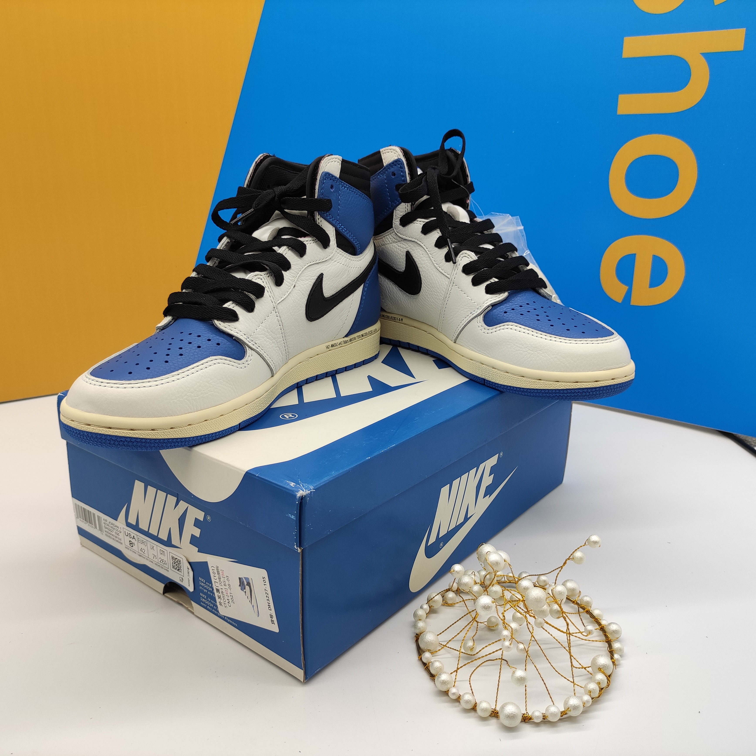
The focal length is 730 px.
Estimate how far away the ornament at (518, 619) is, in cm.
44.4
